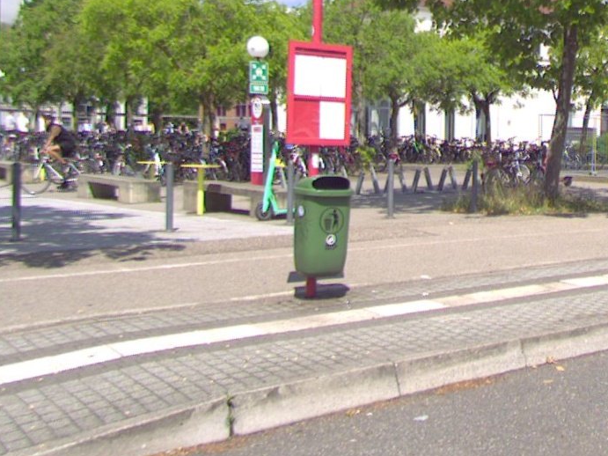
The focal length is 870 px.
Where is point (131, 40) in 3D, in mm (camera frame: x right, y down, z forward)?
(-4497, -4886, 24622)

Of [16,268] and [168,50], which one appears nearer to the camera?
[16,268]

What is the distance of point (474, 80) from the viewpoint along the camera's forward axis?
112 ft

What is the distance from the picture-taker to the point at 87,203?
1797 cm

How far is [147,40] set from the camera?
22907 millimetres

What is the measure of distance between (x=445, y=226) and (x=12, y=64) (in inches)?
1073

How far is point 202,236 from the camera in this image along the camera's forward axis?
406 inches

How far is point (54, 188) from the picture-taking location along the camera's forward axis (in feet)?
75.2

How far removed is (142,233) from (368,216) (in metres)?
3.50

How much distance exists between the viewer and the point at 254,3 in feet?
83.1

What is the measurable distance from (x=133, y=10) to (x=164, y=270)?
1641 centimetres

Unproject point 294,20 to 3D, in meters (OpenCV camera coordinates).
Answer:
(-0.25, -5.80, 25.67)

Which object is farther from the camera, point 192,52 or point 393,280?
point 192,52

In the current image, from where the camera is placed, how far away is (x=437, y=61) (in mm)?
34214

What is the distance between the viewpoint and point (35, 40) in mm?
32446

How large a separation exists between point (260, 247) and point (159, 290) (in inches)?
83.5

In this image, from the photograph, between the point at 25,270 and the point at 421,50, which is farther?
the point at 421,50

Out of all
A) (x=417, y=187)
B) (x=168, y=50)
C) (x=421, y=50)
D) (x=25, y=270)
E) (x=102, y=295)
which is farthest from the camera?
(x=421, y=50)

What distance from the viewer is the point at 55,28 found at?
3268cm

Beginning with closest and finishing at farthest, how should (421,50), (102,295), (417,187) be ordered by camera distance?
(102,295) < (417,187) < (421,50)

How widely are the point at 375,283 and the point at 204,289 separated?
1.35 meters

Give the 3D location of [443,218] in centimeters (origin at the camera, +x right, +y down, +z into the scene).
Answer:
(199, -11, 1234)

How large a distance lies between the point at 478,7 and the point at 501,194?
306cm
